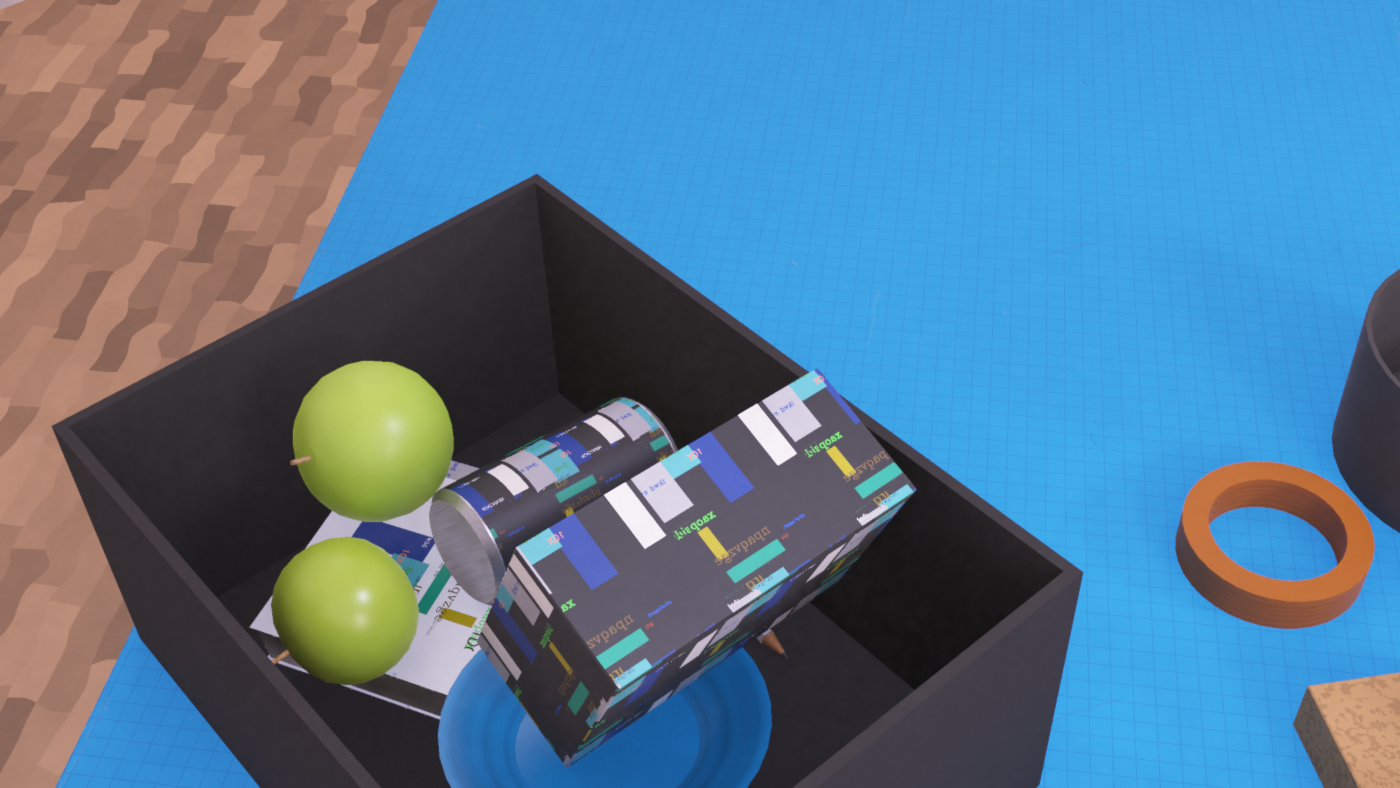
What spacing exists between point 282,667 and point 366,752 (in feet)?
0.256

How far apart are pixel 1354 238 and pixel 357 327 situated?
69.1 centimetres

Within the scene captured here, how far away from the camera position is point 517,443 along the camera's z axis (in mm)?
1049

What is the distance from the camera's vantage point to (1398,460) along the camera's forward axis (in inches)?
37.67

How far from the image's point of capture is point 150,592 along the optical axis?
846 millimetres

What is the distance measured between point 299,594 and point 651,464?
0.190 meters

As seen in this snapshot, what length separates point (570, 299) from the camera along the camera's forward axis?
1.002 metres

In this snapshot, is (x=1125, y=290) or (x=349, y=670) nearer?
(x=349, y=670)

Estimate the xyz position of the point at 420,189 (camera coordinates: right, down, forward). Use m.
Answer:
(-0.205, -0.150, 1.242)

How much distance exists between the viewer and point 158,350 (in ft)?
7.117

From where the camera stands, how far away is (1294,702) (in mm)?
901

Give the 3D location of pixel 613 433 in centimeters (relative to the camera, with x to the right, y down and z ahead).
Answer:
(-4.5, 2.0, 87.6)

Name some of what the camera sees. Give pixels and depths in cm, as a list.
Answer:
- box [688, 563]: 71.3 cm

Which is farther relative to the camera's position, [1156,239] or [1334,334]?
[1156,239]

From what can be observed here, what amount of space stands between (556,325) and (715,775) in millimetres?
355

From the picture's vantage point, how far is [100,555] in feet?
6.310

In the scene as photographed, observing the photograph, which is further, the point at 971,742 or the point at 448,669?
the point at 448,669

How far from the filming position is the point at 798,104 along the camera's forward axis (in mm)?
1308
